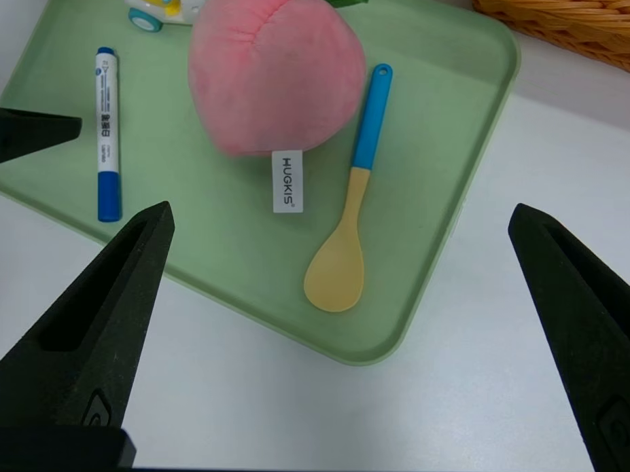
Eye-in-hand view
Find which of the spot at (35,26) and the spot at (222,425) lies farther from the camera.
That would be the spot at (35,26).
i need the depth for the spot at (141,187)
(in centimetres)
Its depth is about 35.0 cm.
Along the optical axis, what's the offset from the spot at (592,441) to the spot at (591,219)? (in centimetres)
Approximately 22.3 cm.
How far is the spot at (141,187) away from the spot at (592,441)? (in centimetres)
Around 33.7 cm, point to point.
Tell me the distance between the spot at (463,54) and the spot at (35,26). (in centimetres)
Estimated: 36.0 cm.
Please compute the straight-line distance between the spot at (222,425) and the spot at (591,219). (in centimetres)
I'd say 29.7 cm.
